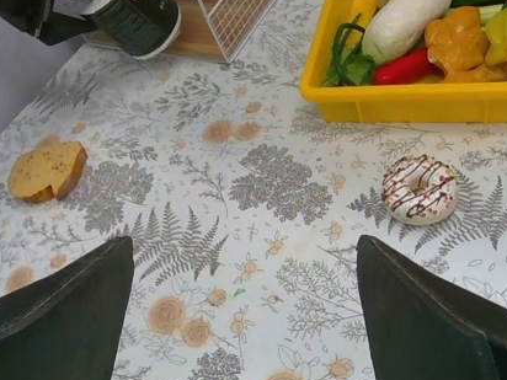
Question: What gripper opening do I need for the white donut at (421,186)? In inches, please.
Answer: Just about 2.5 in.

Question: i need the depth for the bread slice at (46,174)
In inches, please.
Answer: The bread slice at (46,174) sits about 25.1 in away.

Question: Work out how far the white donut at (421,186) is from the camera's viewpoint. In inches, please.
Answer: That's 17.7 in.

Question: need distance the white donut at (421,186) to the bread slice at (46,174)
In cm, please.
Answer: Around 46.9 cm.

